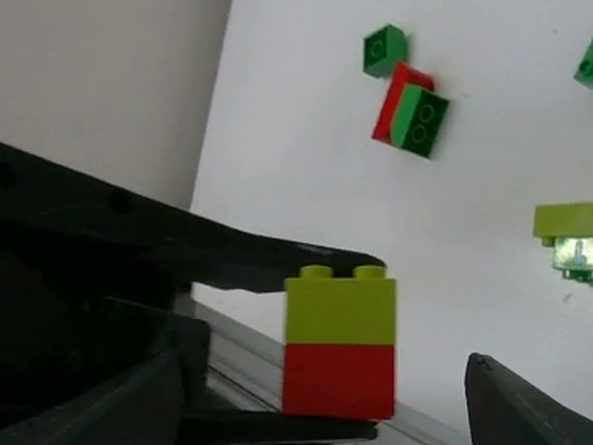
Q1. distance from fingertips to the dark green brick near 385,49?
(a) 0.18m (b) 0.27m (c) 0.42m (d) 0.64m
A1. (c)

